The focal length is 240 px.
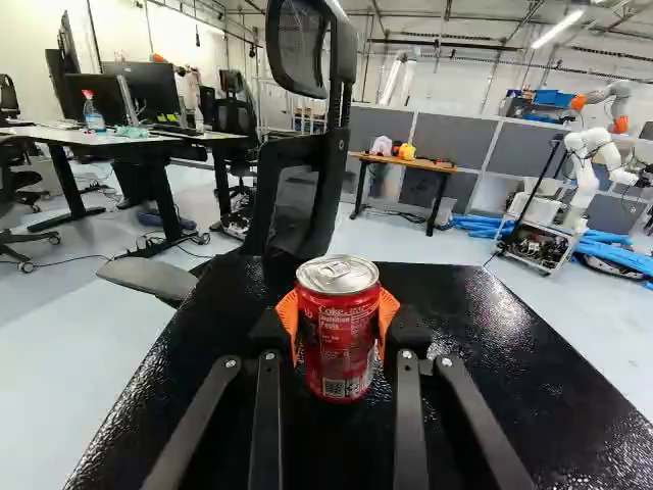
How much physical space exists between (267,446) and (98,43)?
8.163 meters

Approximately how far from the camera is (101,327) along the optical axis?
1226 mm

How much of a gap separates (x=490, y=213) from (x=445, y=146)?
99.5cm

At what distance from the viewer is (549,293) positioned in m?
1.926

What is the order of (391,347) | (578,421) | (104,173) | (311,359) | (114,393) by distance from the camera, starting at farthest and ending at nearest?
(104,173), (114,393), (578,421), (311,359), (391,347)

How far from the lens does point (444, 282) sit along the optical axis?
38.8 cm

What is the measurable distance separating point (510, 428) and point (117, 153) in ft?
5.997

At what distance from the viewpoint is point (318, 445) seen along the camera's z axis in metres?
0.178

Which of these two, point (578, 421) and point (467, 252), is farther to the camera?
point (467, 252)

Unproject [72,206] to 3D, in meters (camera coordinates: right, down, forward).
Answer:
(-2.312, -0.434, 2.089)

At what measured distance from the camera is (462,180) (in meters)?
2.807

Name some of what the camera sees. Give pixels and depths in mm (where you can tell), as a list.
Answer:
- red can [339, 331]: 157 mm
- desk [123, 136]
- grey partition [454, 148]: 2592 mm

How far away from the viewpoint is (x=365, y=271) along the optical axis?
16.9cm

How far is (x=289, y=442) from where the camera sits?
178mm

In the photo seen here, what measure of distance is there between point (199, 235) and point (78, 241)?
2.790ft

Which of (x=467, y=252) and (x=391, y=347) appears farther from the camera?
(x=467, y=252)

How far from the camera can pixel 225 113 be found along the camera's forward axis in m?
2.244

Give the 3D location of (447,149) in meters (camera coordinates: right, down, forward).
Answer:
(1.194, -1.142, 2.612)
